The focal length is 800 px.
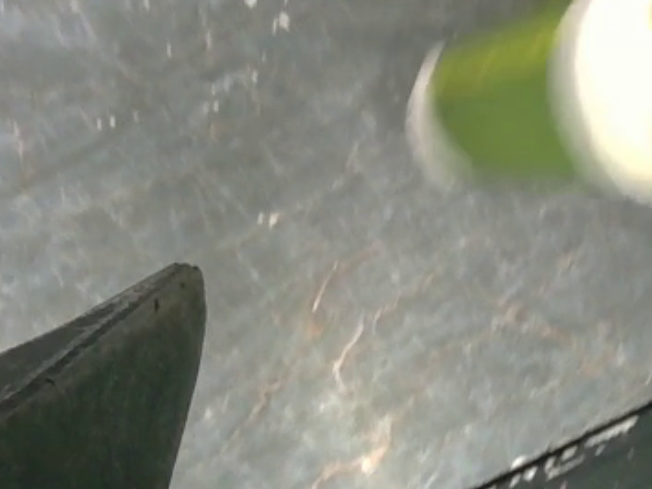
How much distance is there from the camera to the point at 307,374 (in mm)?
511

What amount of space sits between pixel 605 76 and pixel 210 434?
32.9cm

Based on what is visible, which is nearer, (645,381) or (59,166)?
(59,166)

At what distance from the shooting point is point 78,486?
10.4 centimetres

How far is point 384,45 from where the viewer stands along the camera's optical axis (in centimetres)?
53.5

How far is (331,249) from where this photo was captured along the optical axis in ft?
1.70

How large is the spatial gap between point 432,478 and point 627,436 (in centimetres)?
15.6

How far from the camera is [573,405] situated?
1.835 ft

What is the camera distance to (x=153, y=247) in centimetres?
48.9

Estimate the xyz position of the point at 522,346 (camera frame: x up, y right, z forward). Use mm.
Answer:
(-72, 139, 551)

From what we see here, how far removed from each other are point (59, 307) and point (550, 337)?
1.050 ft

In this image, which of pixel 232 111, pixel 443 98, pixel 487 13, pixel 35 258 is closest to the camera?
pixel 443 98

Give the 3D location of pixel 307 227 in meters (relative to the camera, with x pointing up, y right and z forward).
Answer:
(0.012, -0.010, 0.515)

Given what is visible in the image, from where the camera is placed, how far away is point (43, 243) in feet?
1.56

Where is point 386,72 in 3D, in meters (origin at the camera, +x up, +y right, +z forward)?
(0.117, 0.042, 0.535)

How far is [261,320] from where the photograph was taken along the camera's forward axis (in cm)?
50.5

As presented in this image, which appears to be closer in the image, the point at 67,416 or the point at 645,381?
the point at 67,416

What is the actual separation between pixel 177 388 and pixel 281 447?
1.236ft

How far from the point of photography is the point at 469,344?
0.54 m

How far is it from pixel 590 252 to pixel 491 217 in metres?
0.09

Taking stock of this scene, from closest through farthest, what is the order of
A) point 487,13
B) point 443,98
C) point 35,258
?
point 443,98, point 35,258, point 487,13

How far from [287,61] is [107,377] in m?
0.43

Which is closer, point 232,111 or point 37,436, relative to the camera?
point 37,436
